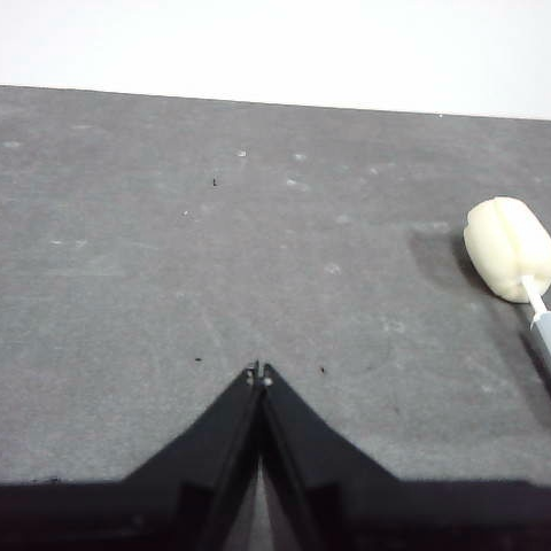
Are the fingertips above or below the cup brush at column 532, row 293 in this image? below
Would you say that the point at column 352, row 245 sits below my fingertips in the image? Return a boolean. false
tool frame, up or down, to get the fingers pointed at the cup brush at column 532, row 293 down
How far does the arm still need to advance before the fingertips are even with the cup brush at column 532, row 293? about 20.3 centimetres
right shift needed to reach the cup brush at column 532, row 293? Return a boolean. true
